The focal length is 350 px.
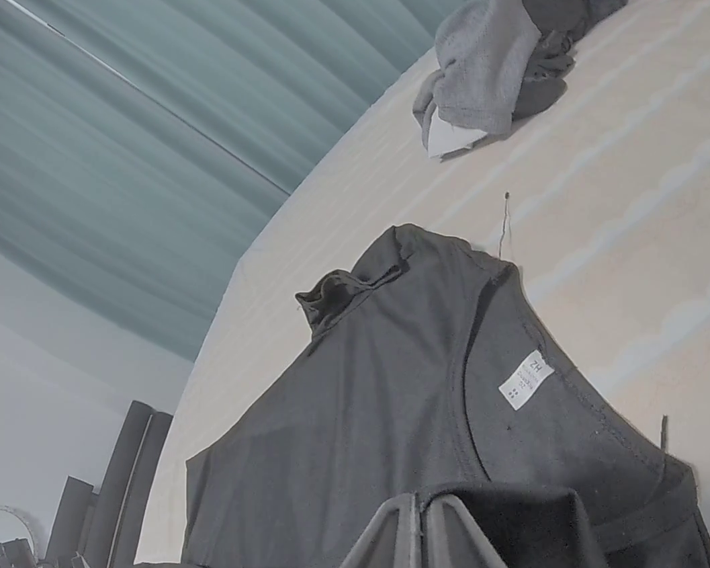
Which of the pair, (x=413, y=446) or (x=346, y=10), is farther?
(x=346, y=10)

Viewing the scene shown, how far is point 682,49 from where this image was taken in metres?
0.19

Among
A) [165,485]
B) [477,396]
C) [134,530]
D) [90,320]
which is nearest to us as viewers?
[477,396]

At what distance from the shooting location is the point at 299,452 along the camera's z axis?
317mm

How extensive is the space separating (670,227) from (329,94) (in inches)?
58.51

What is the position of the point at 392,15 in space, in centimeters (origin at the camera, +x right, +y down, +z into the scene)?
(11.0, -105.4, 118.5)

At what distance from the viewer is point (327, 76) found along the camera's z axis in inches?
52.83

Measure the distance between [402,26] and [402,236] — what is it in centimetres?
129.2

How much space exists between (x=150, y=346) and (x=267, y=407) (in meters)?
2.42

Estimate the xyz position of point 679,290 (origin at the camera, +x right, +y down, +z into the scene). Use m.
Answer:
(0.158, -0.001, 0.126)

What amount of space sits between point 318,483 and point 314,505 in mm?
18

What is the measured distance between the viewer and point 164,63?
1269 mm

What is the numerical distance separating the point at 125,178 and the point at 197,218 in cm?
43.1

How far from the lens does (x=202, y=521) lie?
0.42 meters

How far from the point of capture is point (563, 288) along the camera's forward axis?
18.7cm

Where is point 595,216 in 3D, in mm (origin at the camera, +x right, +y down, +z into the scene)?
(156, -48, 195)

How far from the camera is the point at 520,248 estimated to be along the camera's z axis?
0.774 feet

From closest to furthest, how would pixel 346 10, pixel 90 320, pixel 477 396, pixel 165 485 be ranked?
pixel 477 396
pixel 165 485
pixel 346 10
pixel 90 320

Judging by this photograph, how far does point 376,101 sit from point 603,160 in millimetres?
1354

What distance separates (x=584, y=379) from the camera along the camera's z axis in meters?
0.15

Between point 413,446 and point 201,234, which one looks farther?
point 201,234

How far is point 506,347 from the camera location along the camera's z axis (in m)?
0.20

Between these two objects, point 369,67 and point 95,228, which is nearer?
point 369,67
